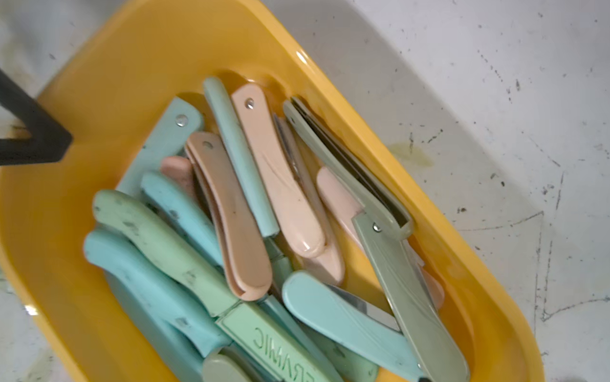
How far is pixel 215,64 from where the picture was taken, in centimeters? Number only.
20.1
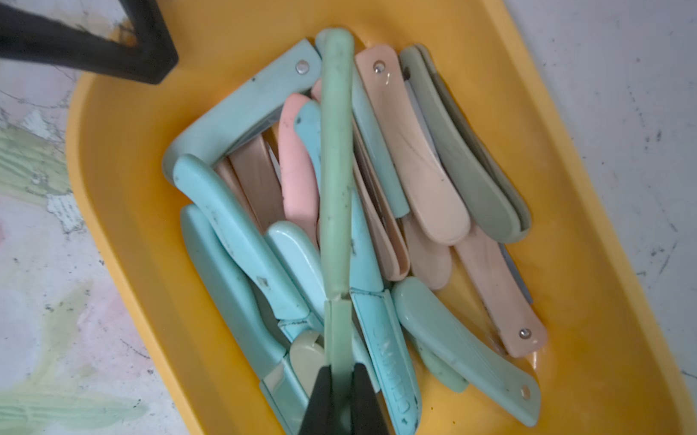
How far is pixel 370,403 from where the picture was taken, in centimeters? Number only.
7.5
